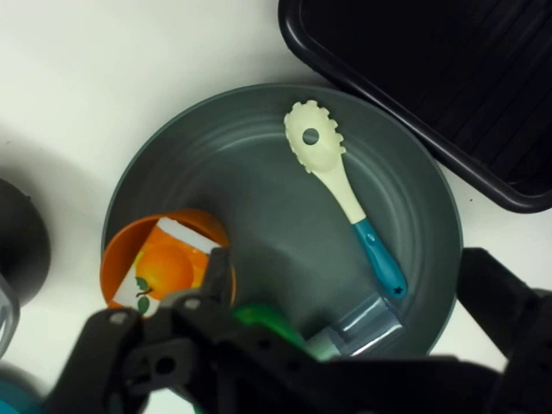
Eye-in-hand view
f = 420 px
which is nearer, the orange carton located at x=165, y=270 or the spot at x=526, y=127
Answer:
orange carton located at x=165, y=270
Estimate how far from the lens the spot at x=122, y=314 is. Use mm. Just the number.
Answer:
107
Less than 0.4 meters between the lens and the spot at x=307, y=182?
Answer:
yes
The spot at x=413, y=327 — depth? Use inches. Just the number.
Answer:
13
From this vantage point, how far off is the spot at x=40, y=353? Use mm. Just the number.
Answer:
340
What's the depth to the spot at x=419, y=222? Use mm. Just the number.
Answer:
312
